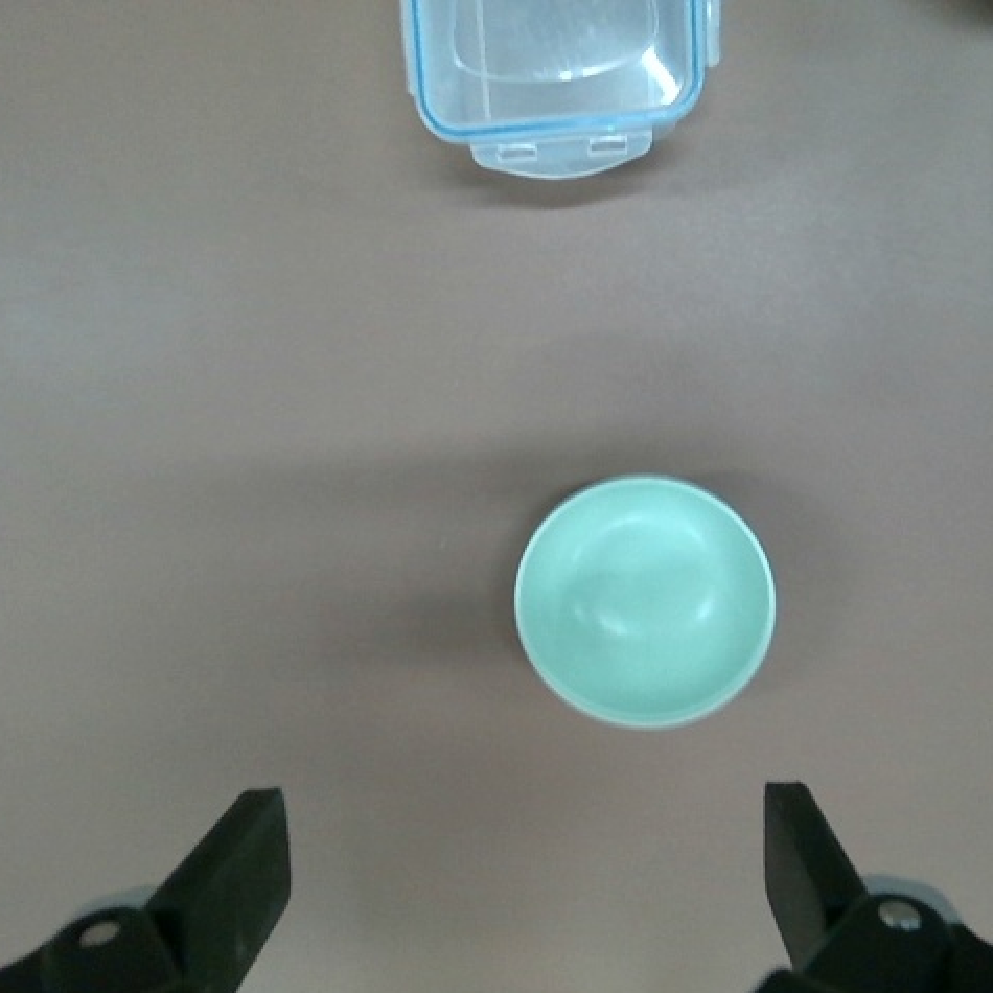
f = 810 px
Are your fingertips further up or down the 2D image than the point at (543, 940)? The fingertips are further up in the 2D image.
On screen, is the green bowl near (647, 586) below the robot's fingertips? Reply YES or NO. NO.
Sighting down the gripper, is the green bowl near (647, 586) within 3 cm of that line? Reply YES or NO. NO
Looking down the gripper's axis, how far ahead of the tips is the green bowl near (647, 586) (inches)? Looks like 11.6 in.
